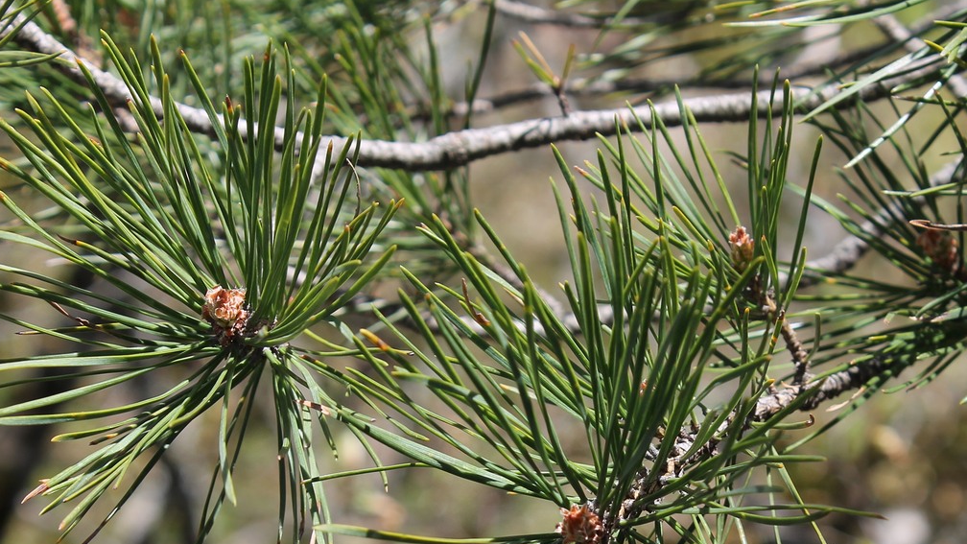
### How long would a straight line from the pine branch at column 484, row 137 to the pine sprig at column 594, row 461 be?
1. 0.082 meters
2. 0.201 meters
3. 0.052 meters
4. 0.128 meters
1

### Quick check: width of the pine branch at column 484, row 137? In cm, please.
0.7 centimeters

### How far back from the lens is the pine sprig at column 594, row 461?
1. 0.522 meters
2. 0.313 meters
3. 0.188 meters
3

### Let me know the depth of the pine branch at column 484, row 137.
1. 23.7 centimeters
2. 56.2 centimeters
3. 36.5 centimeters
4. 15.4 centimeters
1

